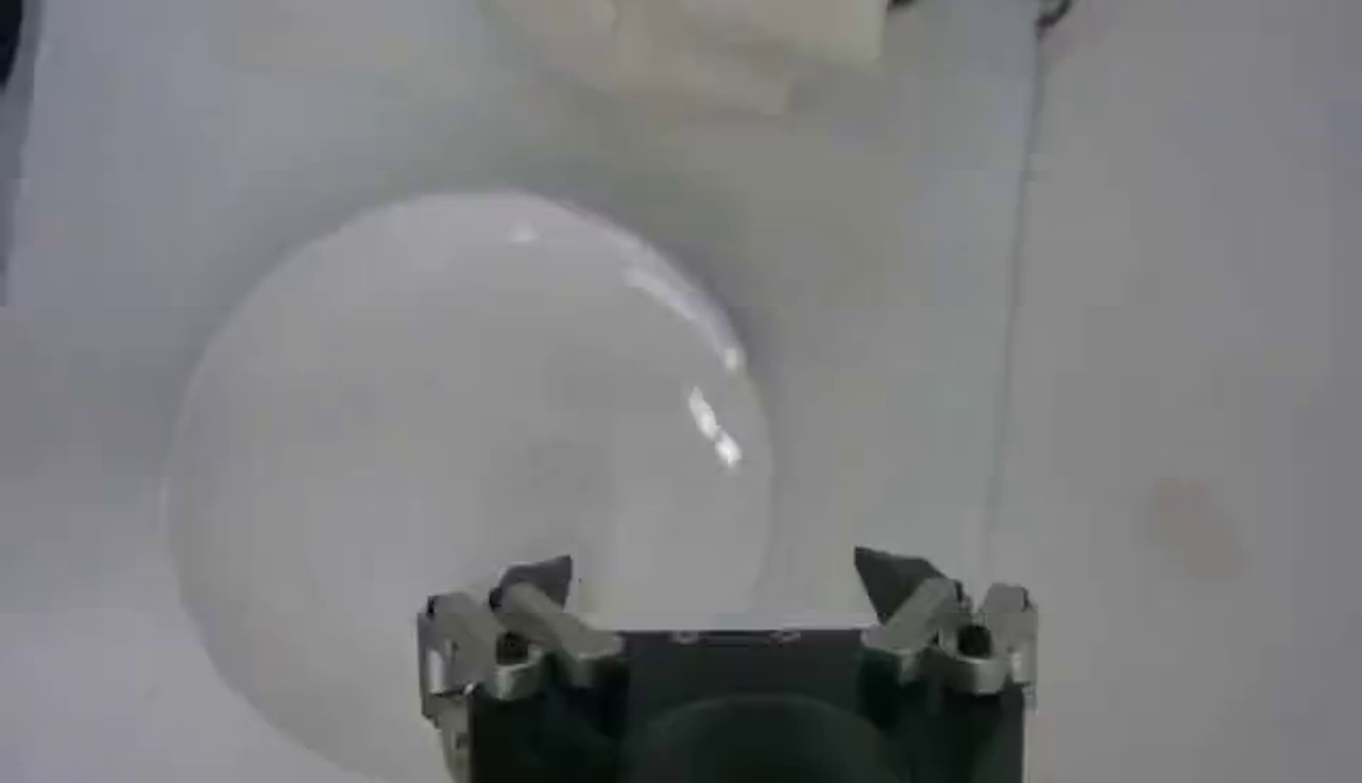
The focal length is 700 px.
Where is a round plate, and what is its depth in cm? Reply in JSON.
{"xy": [471, 403], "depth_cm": 37.5}
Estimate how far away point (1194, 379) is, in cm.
38.0
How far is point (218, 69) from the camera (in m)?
0.34
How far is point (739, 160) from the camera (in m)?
0.44
